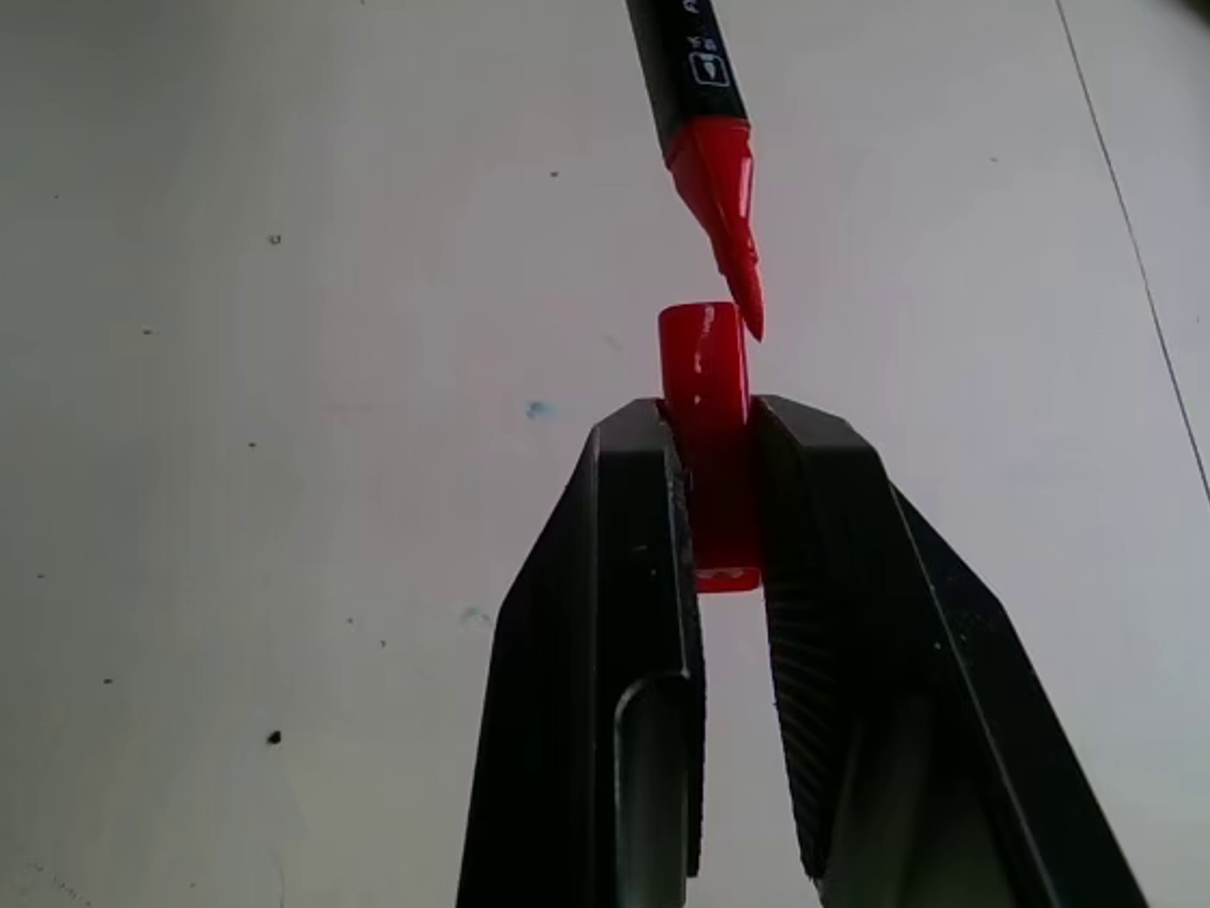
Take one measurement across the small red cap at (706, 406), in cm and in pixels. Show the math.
Real size: about 3.3 cm
Edges: (698, 303), (722, 588)
Apparent size = sqrt((722 - 698)^2 + (588 - 303)^2) = 286 px
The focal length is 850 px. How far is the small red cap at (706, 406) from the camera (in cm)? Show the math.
Depth = focal length * real size / apparent size = 850 * 3.3 / 286 = 9.8 cm
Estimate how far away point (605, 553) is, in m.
0.07
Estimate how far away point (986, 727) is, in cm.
5.8
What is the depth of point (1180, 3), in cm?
31.9
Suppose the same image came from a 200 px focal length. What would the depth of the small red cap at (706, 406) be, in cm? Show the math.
Depth = focal length * real size / apparent size = 200 * 3.3 / 286 = 2.3 cm
